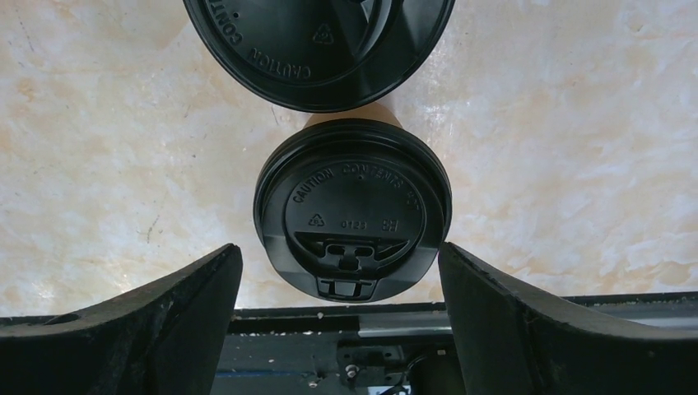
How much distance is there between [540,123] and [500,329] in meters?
0.185

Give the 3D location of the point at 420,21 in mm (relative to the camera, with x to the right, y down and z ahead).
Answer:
(22, -54, 108)

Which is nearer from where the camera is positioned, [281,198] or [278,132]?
[281,198]

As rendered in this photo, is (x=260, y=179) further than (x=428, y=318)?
No

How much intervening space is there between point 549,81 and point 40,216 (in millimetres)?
378

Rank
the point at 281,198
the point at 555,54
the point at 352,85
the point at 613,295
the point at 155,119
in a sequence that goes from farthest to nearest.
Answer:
1. the point at 613,295
2. the point at 155,119
3. the point at 555,54
4. the point at 281,198
5. the point at 352,85

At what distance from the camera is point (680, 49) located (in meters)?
0.207

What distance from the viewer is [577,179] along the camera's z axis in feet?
0.834

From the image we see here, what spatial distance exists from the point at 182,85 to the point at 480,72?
18.3cm

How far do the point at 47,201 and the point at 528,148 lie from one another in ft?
1.163

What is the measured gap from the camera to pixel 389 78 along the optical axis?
11.9 cm

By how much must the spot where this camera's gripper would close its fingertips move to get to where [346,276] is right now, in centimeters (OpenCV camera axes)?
(0.2, 1.5, 1.7)

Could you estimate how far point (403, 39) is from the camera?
111mm

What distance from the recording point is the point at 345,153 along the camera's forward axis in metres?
0.137

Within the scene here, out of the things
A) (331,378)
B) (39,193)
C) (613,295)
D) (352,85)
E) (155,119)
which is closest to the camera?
(352,85)

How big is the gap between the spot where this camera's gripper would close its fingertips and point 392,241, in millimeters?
24

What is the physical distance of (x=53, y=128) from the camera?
0.235 meters

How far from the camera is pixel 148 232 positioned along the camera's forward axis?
0.282m

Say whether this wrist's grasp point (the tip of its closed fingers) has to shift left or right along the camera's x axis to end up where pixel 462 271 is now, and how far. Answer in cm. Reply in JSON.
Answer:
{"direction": "right", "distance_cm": 4.2}

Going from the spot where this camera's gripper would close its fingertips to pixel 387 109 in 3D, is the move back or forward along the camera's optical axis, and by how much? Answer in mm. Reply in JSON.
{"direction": "forward", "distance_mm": 77}

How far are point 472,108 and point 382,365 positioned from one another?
0.268 metres

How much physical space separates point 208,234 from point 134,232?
60mm

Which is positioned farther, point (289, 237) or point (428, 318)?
point (428, 318)

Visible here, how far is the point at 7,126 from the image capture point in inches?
9.22

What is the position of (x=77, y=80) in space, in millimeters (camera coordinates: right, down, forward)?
(-168, -74, 218)

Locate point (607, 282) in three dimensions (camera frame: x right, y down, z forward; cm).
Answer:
(22.7, 7.3, 31.0)

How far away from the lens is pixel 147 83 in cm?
21.9
